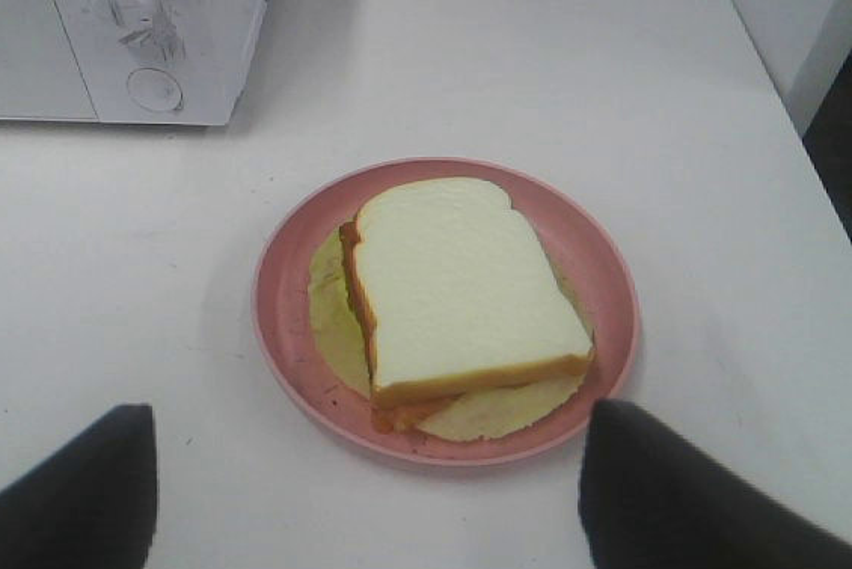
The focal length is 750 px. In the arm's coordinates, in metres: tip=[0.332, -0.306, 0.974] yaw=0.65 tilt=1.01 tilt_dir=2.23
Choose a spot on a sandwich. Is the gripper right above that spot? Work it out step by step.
Sandwich: at (462, 296)
Where the gripper would land: below the image
Error right in the image ~ 0.049 m
Error up in the image ~ 0.167 m
Image right, in the arm's axes = (cos(yaw), sin(yaw)) = (cos(0.65), sin(0.65)) = (0.796, 0.605)
Image up, in the arm's axes = (-sin(yaw), cos(yaw)) = (-0.605, 0.796)
Move = error right * image right + error up * image up = 0.049 * (0.796, 0.605) + 0.167 * (-0.605, 0.796) = (-0.062, 0.163) m
Goal = tip + move = (0.332, -0.306) + (-0.062, 0.163) = (0.270, -0.143) m
Distance to move = sqrt((-0.062)**2 + 0.163**2) = 0.174 m
Lined up (within 0.02 m)? 0.174 >= 0.02, so no
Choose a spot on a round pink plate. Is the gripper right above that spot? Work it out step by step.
Round pink plate: at (282, 311)
Where the gripper would land: below the image
Error right in the image ~ -0.047 m
Error up in the image ~ 0.188 m
Image right, in the arm's axes = (cos(yaw), sin(yaw)) = (cos(0.65), sin(0.65)) = (0.796, 0.605)
Image up, in the arm's axes = (-sin(yaw), cos(yaw)) = (-0.605, 0.796)
Move = error right * image right + error up * image up = -0.047 * (0.796, 0.605) + 0.188 * (-0.605, 0.796) = (-0.151, 0.121) m
Goal = tip + move = (0.332, -0.306) + (-0.151, 0.121) = (0.181, -0.185) m
Distance to move = sqrt((-0.151)**2 + 0.121**2) = 0.193 m
Lined up (within 0.02 m)? 0.193 >= 0.02, so no
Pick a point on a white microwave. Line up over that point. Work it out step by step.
White microwave: at (67, 20)
Where the gripper would land: below the image
Error right in the image ~ -0.182 m
Error up in the image ~ 0.355 m
Image right, in the arm's axes = (cos(yaw), sin(yaw)) = (cos(0.65), sin(0.65)) = (0.796, 0.605)
Image up, in the arm's axes = (-sin(yaw), cos(yaw)) = (-0.605, 0.796)
Move = error right * image right + error up * image up = -0.182 * (0.796, 0.605) + 0.355 * (-0.605, 0.796) = (-0.360, 0.172) m
Goal = tip + move = (0.332, -0.306) + (-0.360, 0.172) = (-0.028, -0.134) m
Distance to move = sqrt((-0.360)**2 + 0.172**2) = 0.399 m
Lined up already (within 0.02 m)? 0.399 >= 0.02, so no
